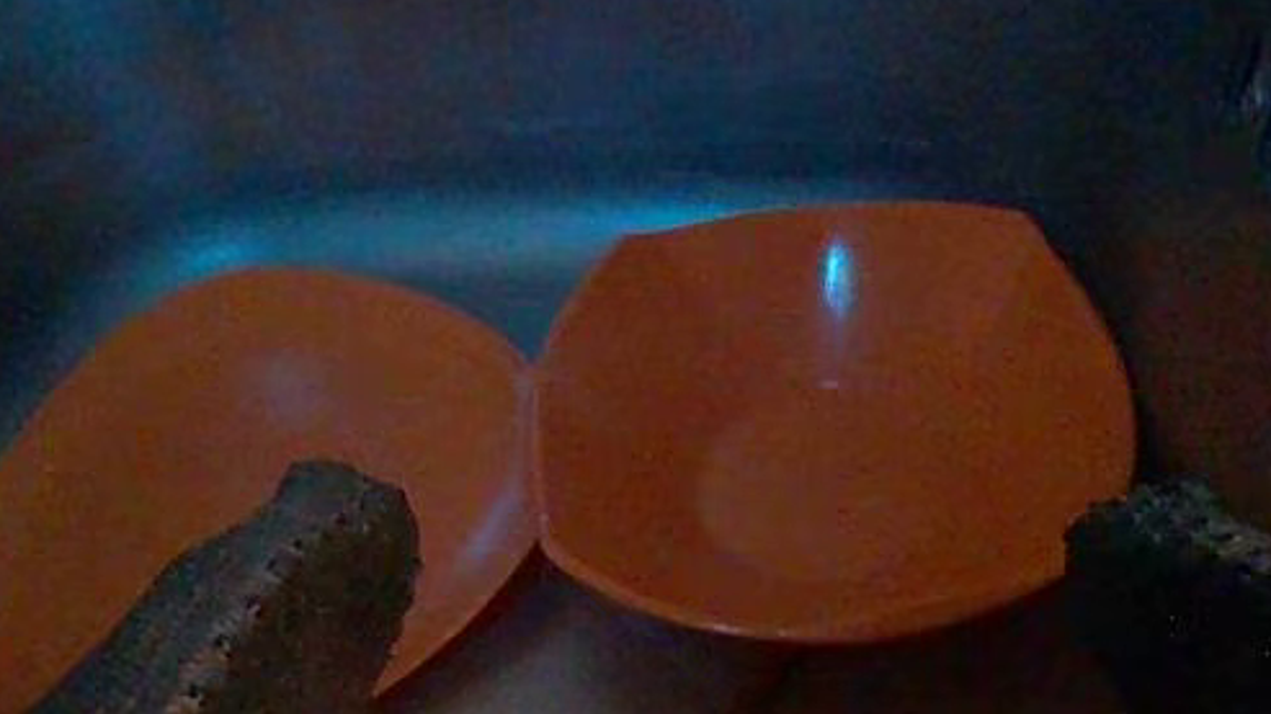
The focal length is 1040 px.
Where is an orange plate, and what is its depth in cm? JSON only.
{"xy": [831, 424], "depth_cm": 35.8}
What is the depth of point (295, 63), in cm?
41.8
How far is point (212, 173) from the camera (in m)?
0.448
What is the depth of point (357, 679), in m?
0.090
